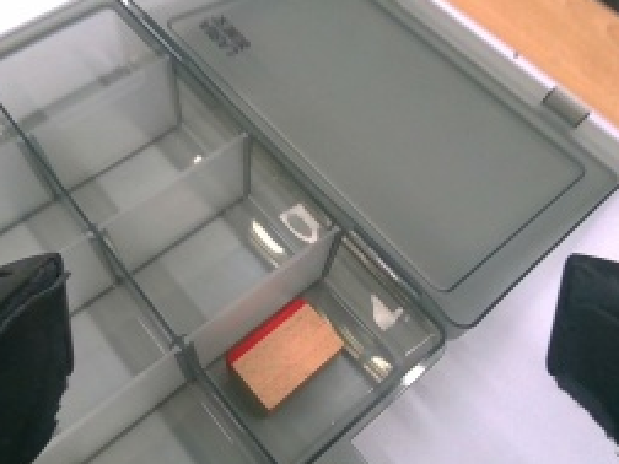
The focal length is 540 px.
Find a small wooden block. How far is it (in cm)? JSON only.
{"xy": [286, 349], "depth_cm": 18.3}
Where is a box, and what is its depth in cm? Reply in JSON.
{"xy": [261, 138], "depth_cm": 19.8}
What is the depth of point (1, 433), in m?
0.067
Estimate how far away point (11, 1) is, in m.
0.278
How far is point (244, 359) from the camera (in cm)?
18.1
